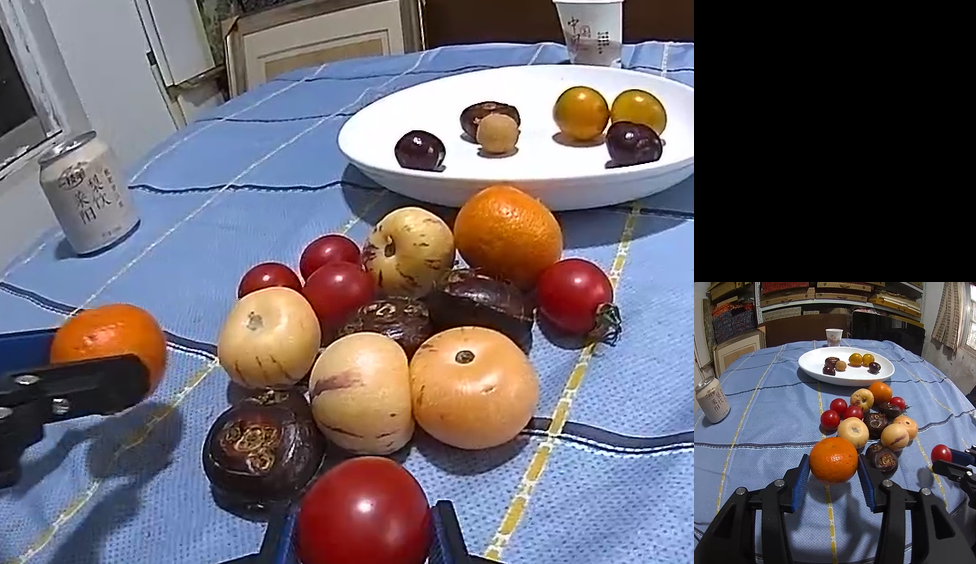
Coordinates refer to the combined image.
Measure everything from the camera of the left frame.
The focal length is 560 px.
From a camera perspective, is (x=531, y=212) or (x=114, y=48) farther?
(x=114, y=48)

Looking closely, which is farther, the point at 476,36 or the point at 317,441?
the point at 476,36

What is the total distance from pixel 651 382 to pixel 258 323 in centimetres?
15.0

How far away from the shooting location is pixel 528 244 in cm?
21.8

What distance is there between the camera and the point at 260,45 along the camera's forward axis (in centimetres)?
159.7

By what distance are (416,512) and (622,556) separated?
0.07m

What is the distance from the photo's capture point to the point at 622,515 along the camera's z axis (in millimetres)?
137

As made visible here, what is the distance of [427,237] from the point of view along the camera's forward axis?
0.23 metres

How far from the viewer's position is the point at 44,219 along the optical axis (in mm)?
1326

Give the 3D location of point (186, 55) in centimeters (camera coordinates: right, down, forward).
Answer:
(-49.8, -72.4, 161.9)

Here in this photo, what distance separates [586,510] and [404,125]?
1.095 ft

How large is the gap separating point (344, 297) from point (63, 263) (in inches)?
12.26

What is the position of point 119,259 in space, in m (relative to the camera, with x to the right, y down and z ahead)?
(-0.174, -0.021, 0.407)

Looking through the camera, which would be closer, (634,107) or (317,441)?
(317,441)

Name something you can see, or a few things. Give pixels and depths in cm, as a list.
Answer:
- red tomato [362,527]: 10.1 cm

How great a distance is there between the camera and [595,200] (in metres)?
0.26

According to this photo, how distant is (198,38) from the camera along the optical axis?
1.64 m

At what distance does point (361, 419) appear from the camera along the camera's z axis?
16.5 centimetres
